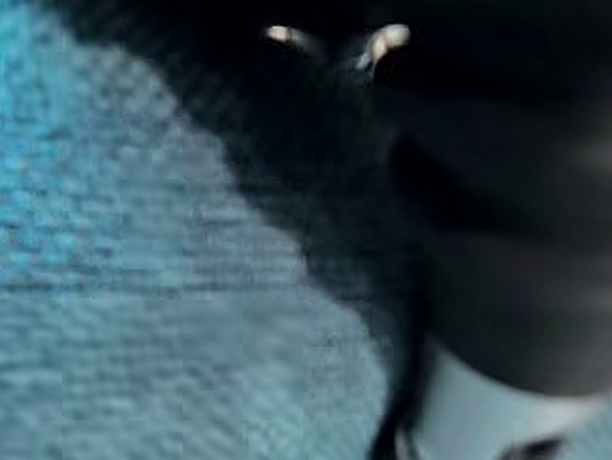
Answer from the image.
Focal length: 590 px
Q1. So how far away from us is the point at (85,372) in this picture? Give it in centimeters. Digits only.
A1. 7

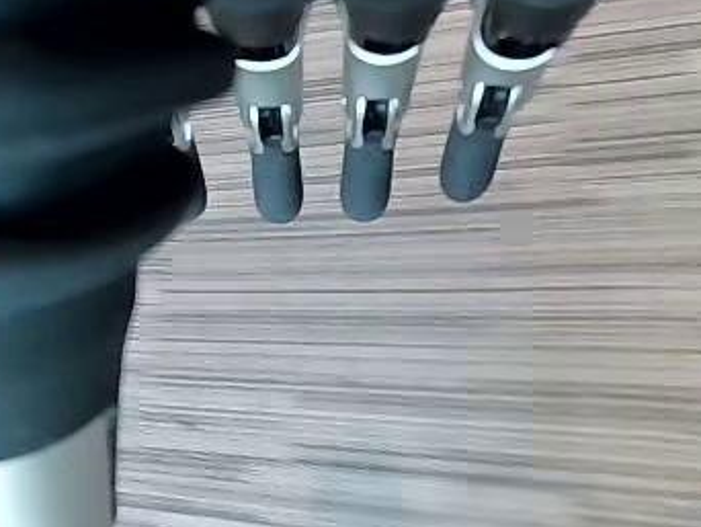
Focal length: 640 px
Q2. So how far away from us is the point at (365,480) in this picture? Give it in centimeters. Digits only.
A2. 60

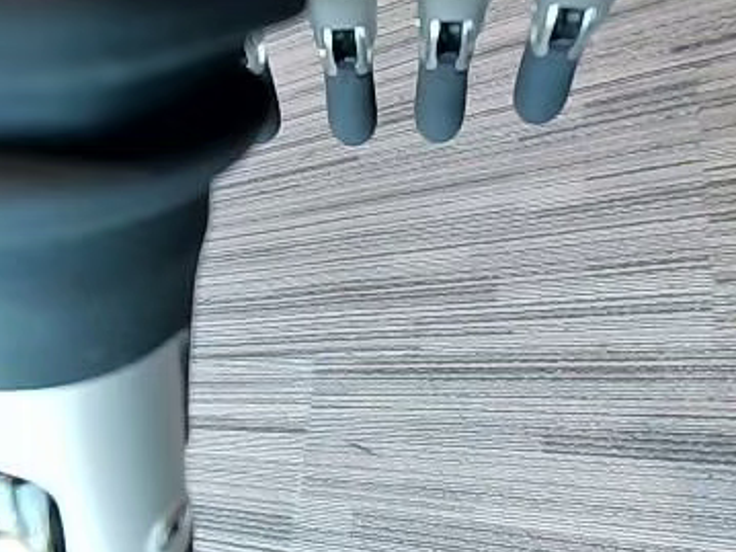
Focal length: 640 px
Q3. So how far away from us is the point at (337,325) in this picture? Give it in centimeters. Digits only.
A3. 82

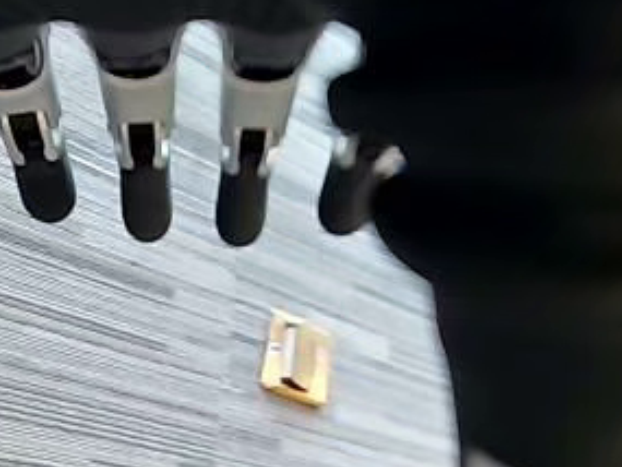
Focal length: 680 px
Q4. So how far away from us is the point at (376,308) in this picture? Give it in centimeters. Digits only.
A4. 99

